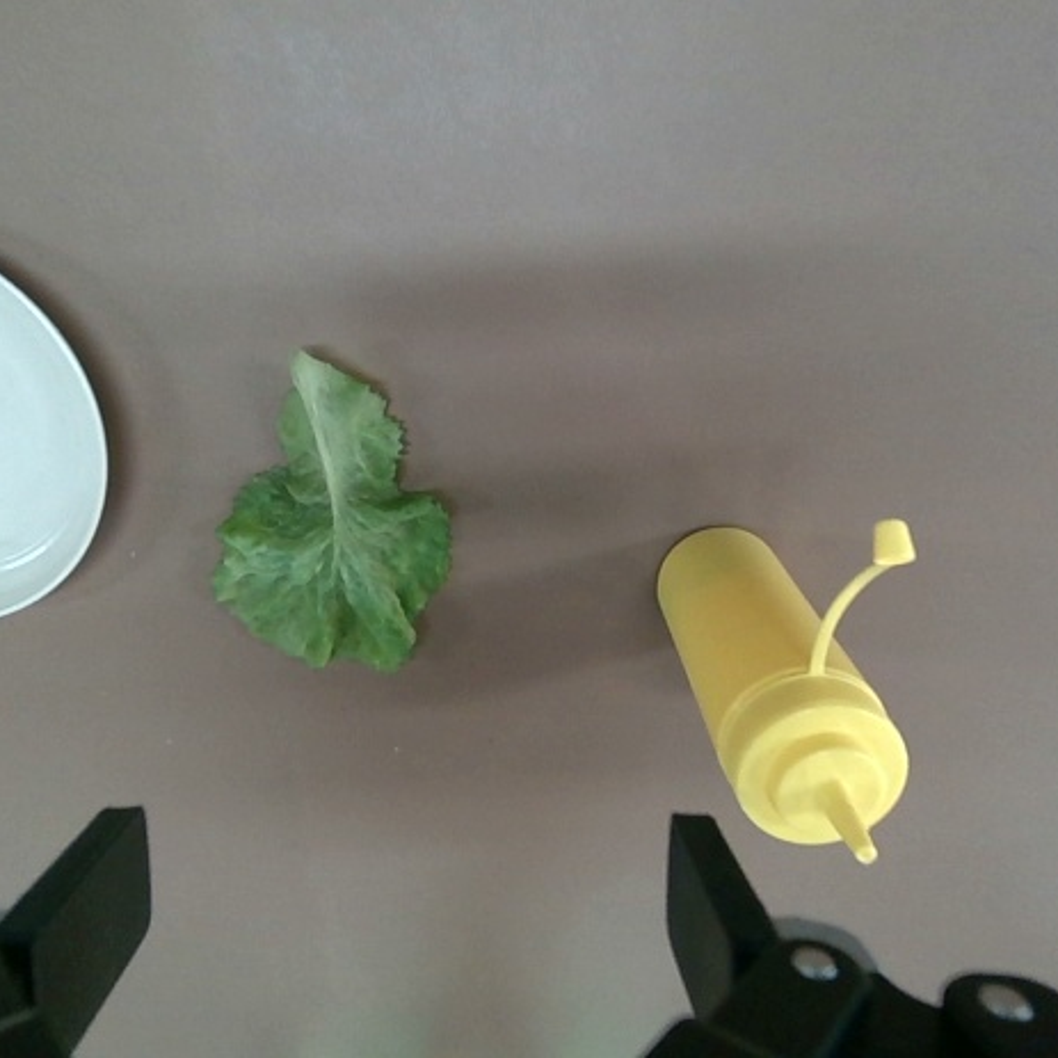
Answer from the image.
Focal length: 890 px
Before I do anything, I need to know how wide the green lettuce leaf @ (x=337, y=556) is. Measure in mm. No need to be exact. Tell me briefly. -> 111 millimetres or so.
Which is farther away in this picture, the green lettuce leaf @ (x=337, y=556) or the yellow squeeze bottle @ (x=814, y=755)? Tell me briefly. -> Looks like the green lettuce leaf.
